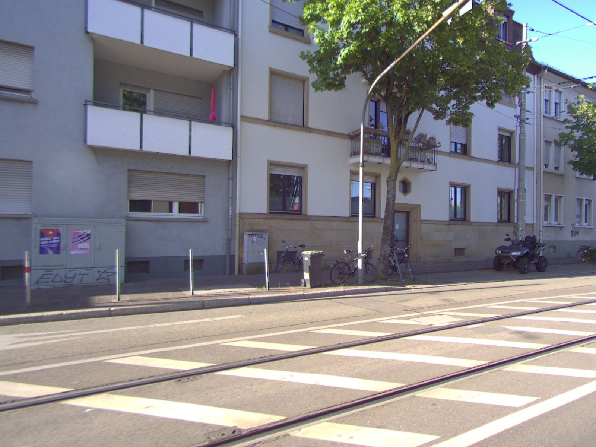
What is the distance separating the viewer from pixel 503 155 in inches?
782

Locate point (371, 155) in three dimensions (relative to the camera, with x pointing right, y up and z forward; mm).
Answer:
(2776, 2457, 13680)

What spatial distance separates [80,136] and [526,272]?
50.9ft

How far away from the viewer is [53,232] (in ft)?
30.5

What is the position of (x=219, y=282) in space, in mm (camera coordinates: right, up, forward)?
(-2027, -1478, 9588)

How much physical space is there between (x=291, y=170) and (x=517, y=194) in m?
10.8

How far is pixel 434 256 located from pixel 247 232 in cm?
927

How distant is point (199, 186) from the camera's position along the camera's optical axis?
38.1 feet

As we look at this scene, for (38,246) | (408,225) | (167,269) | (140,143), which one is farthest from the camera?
(408,225)

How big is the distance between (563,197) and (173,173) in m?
22.9

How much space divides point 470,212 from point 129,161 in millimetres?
15170

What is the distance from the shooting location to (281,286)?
930 centimetres

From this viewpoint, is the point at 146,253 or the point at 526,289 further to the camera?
the point at 146,253

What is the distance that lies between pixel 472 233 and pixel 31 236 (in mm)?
17423

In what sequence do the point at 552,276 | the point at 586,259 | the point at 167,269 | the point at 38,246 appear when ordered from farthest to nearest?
the point at 586,259 → the point at 552,276 → the point at 167,269 → the point at 38,246

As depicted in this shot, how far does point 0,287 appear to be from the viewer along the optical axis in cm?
874

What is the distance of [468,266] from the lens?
1496 centimetres

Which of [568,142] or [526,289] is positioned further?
[568,142]

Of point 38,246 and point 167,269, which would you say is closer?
point 38,246

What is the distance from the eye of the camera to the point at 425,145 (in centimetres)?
1570

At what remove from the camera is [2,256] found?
30.4 ft

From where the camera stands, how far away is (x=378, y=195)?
49.0ft

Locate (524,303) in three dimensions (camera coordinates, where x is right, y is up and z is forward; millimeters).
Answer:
(4771, -1610, 7527)
